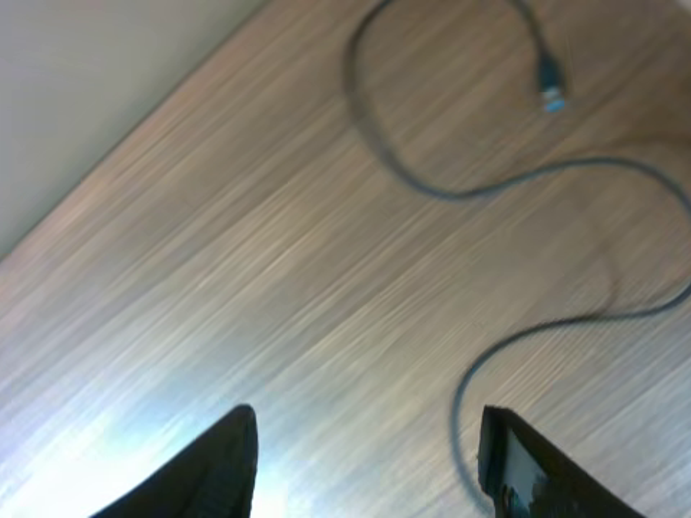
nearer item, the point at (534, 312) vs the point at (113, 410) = The point at (534, 312)
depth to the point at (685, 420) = 30.1 cm
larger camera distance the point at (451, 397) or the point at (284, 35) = The point at (284, 35)
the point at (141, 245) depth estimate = 40.1 cm
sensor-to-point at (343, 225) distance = 36.6 cm
